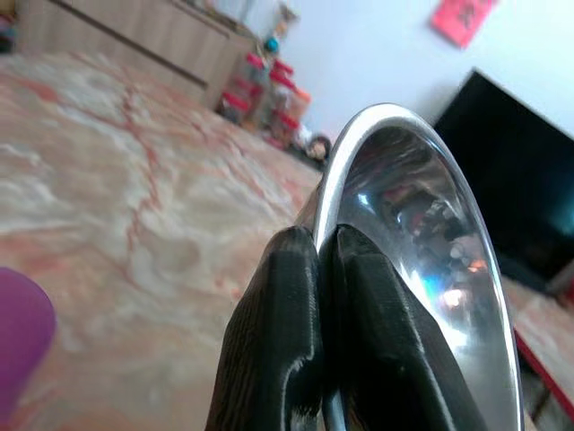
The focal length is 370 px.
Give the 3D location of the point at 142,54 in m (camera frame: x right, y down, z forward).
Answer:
(-0.445, -0.486, 1.086)

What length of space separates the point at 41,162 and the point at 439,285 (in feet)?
1.290

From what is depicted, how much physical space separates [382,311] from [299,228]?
33 millimetres

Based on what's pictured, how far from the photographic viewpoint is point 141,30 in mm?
1053

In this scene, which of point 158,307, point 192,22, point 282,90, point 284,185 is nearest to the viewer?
point 158,307

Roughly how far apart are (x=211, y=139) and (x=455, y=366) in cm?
69.0

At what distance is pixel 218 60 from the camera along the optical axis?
1.086 meters

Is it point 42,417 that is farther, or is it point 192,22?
point 192,22

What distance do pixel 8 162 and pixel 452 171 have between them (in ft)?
1.286

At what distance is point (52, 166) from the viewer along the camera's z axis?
1.248 ft

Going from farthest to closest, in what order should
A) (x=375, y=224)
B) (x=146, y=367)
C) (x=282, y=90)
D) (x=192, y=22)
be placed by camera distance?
(x=282, y=90), (x=192, y=22), (x=146, y=367), (x=375, y=224)

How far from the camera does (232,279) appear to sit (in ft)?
1.244

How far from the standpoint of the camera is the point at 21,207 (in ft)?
1.023

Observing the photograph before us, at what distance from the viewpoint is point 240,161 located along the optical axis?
2.255 ft

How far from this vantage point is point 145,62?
1097mm

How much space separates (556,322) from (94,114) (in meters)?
1.107

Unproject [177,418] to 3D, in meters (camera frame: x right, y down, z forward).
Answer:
(-0.072, 0.128, 0.232)

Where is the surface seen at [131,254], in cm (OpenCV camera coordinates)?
(-14.5, 3.4, 33.3)

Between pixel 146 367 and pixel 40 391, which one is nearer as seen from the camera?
pixel 40 391

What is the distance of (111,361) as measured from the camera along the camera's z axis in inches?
9.47

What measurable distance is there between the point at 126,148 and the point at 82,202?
15.7 centimetres

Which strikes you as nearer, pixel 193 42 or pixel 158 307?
pixel 158 307

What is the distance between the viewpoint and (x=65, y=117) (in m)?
0.480
